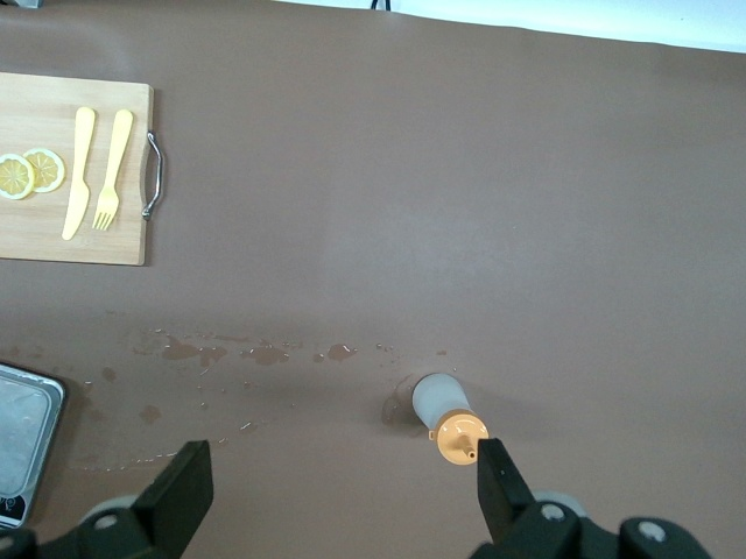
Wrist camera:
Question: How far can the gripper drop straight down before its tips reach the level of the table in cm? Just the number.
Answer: 44.9

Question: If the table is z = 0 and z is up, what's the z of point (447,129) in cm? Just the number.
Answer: 0.0

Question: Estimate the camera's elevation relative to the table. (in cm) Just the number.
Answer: 61.2

